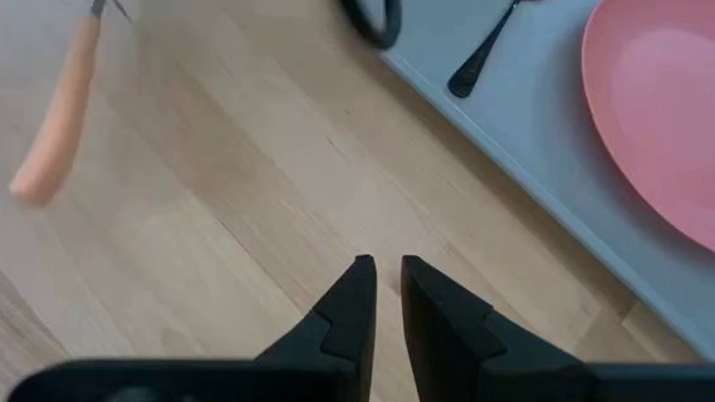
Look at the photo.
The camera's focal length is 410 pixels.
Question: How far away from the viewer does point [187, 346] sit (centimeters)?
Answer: 20.8 centimeters

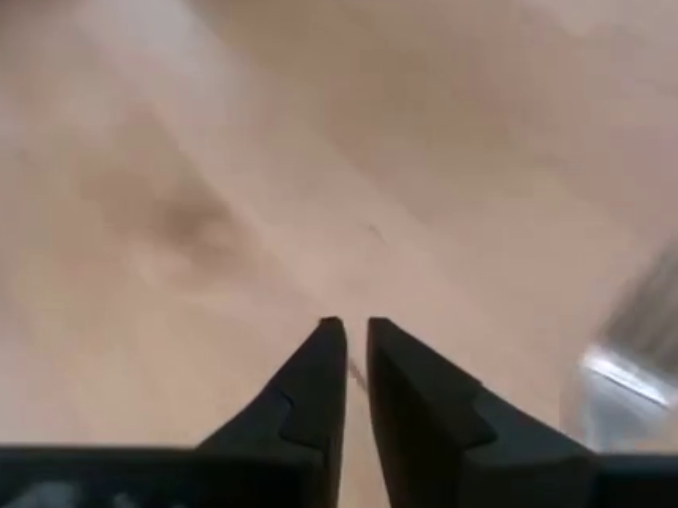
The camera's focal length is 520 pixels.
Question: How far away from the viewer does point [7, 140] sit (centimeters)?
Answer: 23.6 centimeters

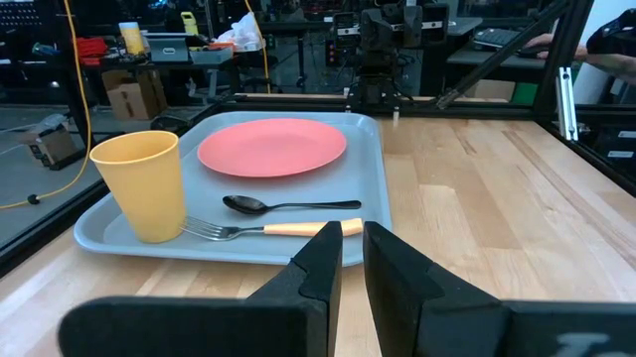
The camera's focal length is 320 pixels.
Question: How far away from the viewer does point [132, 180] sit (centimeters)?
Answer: 30.7 centimeters

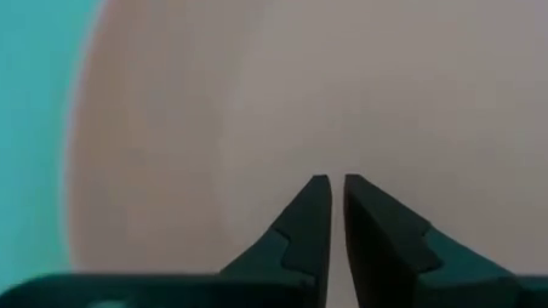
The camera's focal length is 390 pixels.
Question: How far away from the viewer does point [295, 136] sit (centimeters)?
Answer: 12.2 centimeters

